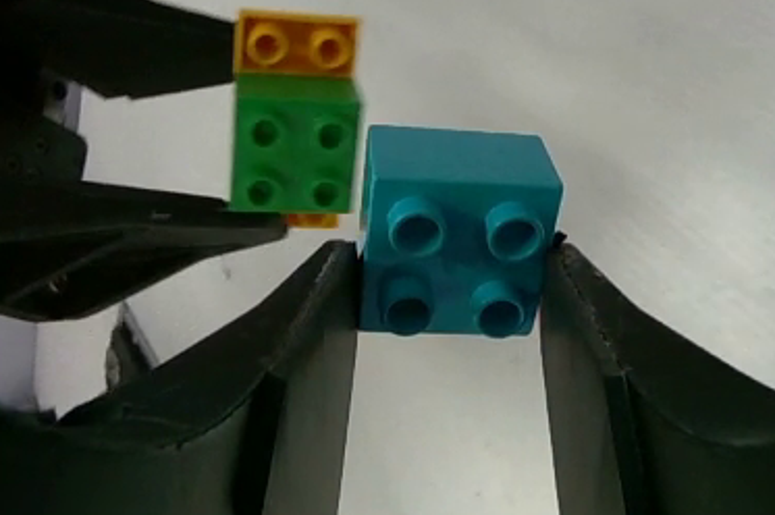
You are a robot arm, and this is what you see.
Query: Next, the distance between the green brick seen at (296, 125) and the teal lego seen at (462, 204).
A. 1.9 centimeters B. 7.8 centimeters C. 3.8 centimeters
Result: B.
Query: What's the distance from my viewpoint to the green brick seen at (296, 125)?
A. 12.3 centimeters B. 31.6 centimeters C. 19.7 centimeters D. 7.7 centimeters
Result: C.
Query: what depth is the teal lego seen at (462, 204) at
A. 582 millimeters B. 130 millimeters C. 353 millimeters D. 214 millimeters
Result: B.
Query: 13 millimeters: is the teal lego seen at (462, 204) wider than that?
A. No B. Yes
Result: B.
